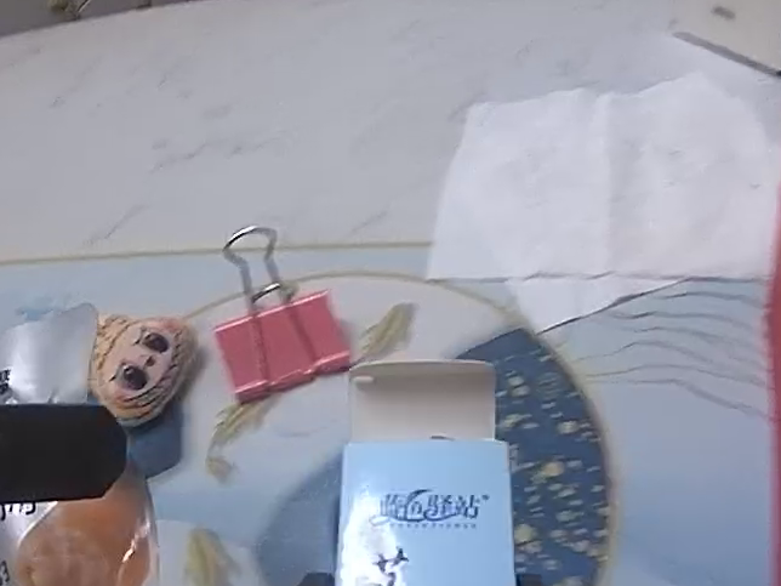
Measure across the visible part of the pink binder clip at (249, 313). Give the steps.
True span ≈ 4.4 cm
Endpoints: (216, 326), (312, 292)
Span in pixels = sqrt((312 - 216)^2 + (326 - 292)^2) = 102 px
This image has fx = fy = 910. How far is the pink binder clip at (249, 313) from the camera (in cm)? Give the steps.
Depth = focal length * true span / span in pixels = 910 * 4.4 / 102 = 39.3 cm
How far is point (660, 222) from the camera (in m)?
0.41
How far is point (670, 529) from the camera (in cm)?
31.1
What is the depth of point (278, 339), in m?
0.38
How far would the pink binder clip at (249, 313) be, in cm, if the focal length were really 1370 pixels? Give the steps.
Depth = focal length * true span / span in pixels = 1370 * 4.4 / 102 = 59.1 cm
